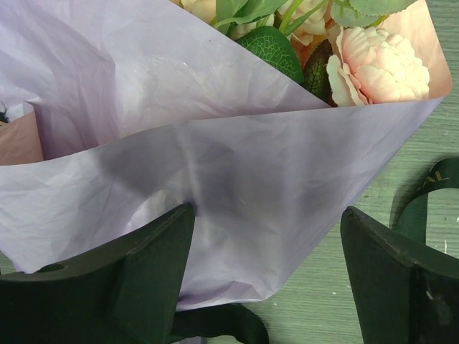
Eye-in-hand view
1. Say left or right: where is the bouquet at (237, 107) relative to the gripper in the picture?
Left
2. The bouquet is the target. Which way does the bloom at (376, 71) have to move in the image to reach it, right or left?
Left
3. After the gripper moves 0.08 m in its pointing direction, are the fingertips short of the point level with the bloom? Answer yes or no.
No
